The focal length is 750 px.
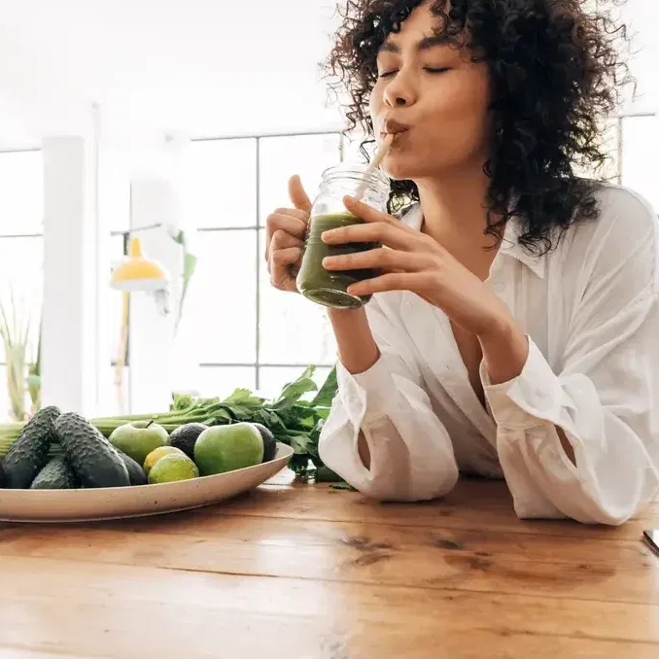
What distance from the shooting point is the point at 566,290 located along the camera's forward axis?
1252 millimetres

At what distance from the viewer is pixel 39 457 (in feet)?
3.49

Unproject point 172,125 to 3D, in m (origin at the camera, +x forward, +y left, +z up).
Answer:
(6.93, 1.45, 1.88)

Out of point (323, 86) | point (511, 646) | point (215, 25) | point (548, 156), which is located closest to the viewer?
point (511, 646)

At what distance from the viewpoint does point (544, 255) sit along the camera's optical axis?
1.26 meters

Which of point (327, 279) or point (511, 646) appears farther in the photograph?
point (327, 279)

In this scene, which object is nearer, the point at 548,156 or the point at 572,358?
the point at 572,358

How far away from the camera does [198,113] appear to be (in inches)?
261

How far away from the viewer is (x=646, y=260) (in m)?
1.16

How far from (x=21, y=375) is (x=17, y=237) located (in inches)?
94.3

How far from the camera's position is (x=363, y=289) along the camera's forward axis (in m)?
0.90

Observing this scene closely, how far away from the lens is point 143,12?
180 inches

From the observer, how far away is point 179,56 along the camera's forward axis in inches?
208

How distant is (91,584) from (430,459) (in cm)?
57

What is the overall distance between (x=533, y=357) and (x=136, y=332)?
262 inches

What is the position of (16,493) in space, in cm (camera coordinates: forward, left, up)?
(97, 41, -22)

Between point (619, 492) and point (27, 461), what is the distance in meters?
0.83

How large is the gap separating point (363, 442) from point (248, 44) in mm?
4486

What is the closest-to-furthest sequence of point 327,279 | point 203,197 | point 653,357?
point 327,279
point 653,357
point 203,197

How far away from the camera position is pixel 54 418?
1.09 m

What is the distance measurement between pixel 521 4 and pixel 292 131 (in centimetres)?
640

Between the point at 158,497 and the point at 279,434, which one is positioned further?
the point at 279,434

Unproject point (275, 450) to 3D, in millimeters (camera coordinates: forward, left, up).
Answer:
(1277, 92, -207)
